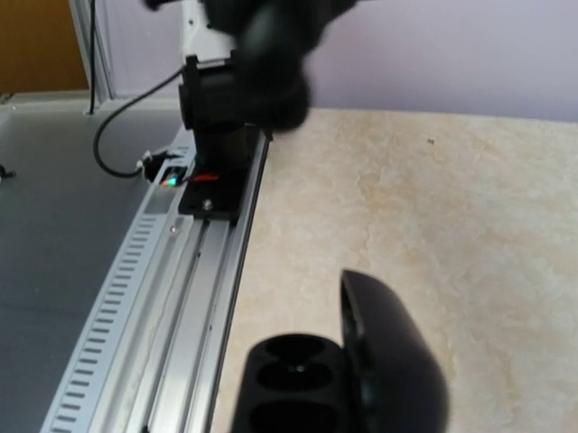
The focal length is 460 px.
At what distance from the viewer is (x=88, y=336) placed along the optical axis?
1.261 ft

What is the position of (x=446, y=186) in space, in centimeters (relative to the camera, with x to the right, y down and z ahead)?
(19.7, -3.7, 54.3)

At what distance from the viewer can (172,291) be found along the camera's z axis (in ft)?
1.391

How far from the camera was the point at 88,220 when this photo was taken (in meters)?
0.506

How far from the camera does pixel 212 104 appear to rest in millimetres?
467

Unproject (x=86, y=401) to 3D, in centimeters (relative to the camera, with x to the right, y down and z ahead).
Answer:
(-15.8, 14.7, 33.5)

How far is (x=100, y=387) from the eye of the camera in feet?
1.134

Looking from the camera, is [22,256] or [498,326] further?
[22,256]

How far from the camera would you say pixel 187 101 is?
47.0 centimetres

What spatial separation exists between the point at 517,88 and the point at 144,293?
65.1 centimetres

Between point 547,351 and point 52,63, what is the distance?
138.7 cm

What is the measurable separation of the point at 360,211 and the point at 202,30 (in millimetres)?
257

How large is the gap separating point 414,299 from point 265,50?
14.63 inches

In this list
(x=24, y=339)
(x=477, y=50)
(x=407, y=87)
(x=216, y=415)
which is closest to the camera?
(x=216, y=415)

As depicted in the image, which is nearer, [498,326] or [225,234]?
[498,326]

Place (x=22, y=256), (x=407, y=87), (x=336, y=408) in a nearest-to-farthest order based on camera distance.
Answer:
1. (x=336, y=408)
2. (x=22, y=256)
3. (x=407, y=87)

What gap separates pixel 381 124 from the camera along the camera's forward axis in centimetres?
66.2

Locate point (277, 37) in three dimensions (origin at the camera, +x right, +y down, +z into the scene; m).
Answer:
(-0.001, -0.030, 0.075)

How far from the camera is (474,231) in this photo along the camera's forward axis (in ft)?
1.569

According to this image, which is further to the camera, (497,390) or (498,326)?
(498,326)

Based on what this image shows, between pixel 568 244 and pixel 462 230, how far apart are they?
0.122 meters

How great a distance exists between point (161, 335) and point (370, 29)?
1.738 feet

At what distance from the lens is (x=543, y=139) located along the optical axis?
0.627 meters
